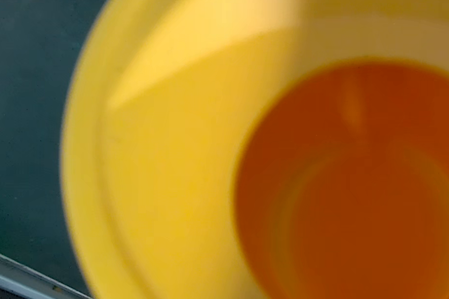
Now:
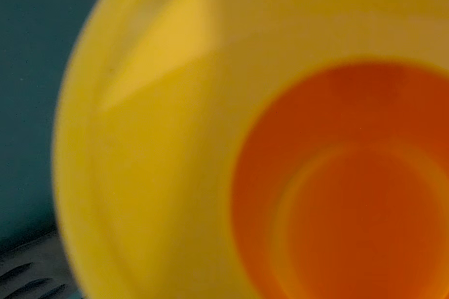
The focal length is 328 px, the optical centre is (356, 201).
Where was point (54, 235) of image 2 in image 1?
hidden
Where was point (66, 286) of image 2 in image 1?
out of view
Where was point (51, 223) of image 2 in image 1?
hidden
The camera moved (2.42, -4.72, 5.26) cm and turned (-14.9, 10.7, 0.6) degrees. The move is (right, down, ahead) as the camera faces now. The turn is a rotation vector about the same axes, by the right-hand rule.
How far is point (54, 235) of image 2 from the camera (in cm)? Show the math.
Match in image 1: hidden, so can't triangulate
Depth: about 28.7 cm
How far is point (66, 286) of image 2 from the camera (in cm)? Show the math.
Match in image 1: out of view, so can't triangulate
Depth: about 33.5 cm
